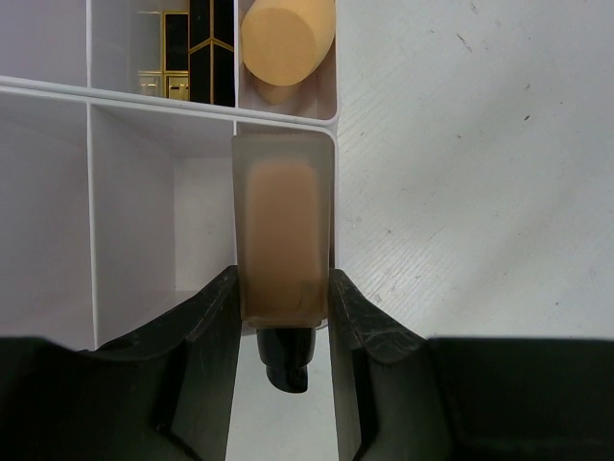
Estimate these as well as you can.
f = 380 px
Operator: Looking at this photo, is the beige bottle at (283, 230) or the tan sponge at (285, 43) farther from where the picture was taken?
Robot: The tan sponge is further.
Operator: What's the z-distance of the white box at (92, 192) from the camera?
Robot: The camera is 13.5 cm from the white box at (92, 192).
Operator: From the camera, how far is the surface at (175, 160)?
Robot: The surface at (175, 160) sits about 24.2 cm away.
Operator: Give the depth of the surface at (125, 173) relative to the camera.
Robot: 15.9 cm from the camera.
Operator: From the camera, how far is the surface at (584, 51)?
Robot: That's 26.5 cm.
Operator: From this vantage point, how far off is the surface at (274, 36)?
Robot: 16.7 cm.
